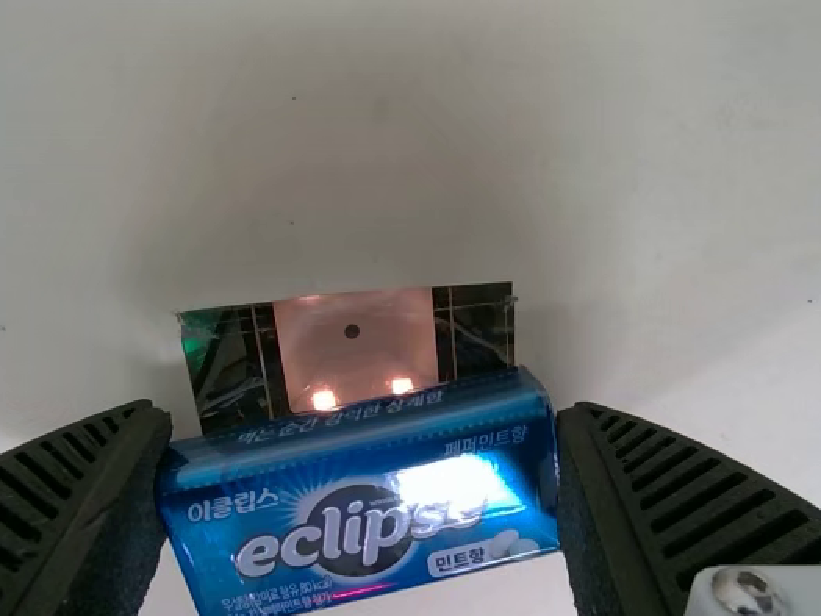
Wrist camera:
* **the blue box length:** 74 mm.
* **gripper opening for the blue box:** 37 mm.
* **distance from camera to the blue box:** 114 mm.
